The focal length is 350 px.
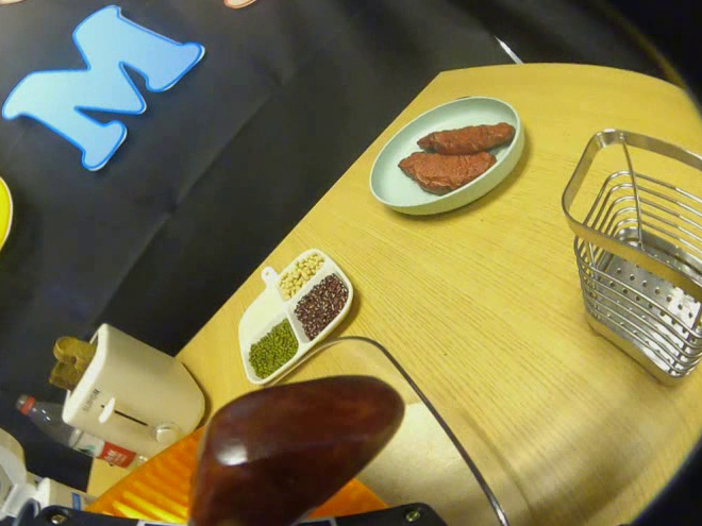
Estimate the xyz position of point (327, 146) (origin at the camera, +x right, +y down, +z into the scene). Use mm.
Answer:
(-32, -252, 625)

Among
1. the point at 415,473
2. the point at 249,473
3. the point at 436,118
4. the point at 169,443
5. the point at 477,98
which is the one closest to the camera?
the point at 249,473

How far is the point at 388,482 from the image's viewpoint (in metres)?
0.186

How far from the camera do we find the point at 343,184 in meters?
0.563

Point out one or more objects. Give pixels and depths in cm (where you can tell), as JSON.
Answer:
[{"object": "wooden spoon", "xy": [289, 451], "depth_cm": 4.6}, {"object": "chopstick holder", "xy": [657, 255]}, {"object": "bench", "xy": [508, 322], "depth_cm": 22.7}]

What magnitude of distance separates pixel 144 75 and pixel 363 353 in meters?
0.619

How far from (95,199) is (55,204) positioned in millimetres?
81

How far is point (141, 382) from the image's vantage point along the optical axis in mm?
291

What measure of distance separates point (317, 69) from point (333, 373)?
0.598m

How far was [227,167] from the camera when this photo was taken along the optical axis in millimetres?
564

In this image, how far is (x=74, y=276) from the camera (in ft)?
1.582

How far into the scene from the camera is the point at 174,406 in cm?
31.2

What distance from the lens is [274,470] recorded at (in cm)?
4.5

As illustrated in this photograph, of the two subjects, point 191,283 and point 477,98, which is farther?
point 191,283

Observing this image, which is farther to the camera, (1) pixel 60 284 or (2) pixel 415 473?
(1) pixel 60 284

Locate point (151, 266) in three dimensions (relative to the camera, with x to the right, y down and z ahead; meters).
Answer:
(-0.360, 0.003, 0.550)

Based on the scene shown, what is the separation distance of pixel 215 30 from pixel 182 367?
0.676 meters

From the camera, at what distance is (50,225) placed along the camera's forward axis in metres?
0.440
